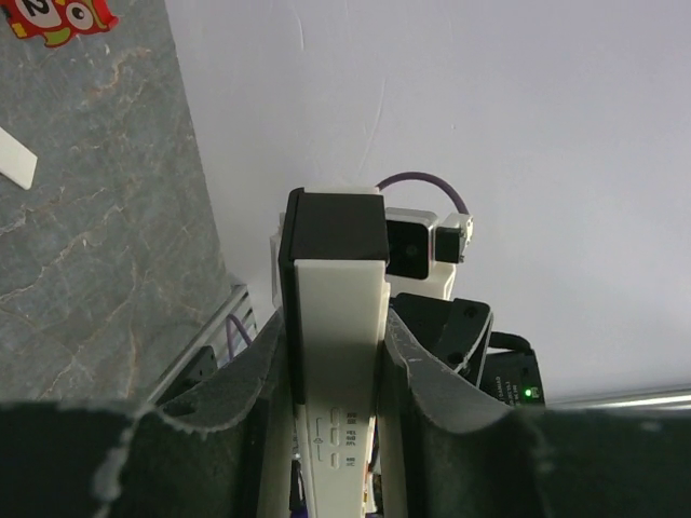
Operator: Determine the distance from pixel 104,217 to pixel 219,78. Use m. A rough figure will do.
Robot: 0.36
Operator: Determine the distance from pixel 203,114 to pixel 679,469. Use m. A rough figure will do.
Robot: 0.74
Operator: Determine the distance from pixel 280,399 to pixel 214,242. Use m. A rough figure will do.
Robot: 0.61
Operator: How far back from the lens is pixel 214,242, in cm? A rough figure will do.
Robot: 67
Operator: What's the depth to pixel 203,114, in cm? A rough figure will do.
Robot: 69
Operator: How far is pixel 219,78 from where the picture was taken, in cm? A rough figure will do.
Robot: 68
